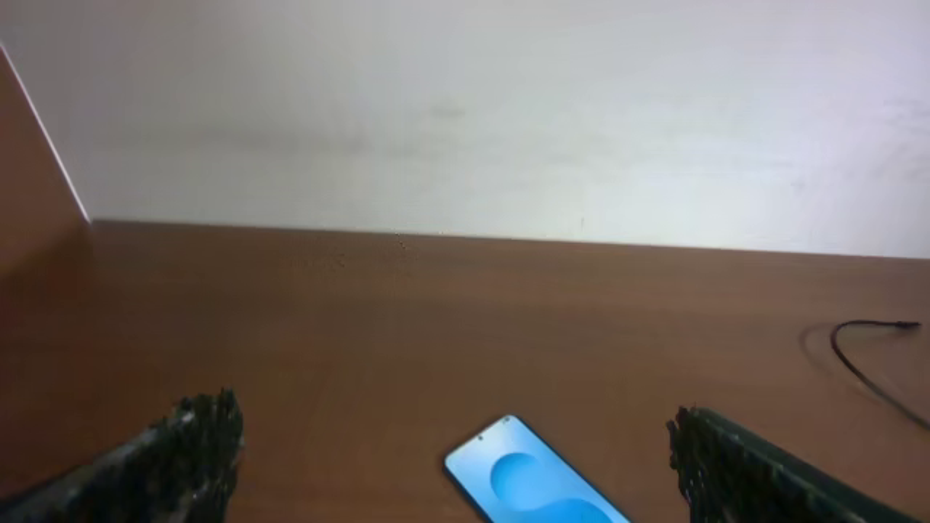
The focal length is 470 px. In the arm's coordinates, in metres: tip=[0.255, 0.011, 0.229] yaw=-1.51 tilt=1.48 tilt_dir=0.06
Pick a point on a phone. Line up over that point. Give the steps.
Phone: at (520, 484)
Where the gripper would land: below the picture
Offset right in the picture ≈ 0.045 m
Offset up in the picture ≈ 0.145 m
Picture right, in the arm's axes = (cos(yaw), sin(yaw)) = (cos(-1.51), sin(-1.51)) = (0.061, -0.998)
Picture up, in the arm's axes = (-sin(yaw), cos(yaw)) = (0.998, 0.061)
Move = offset right × picture right + offset up × picture up = 0.045 × (0.061, -0.998) + 0.145 × (0.998, 0.061) = (0.147, -0.036) m
Target = tip + move = (0.255, 0.011) + (0.147, -0.036) = (0.402, -0.025) m
Distance to move = √(0.147² + (-0.036)²) = 0.151 m
Lined up before moving (within 0.02 m)? 0.151 ≥ 0.02, so no
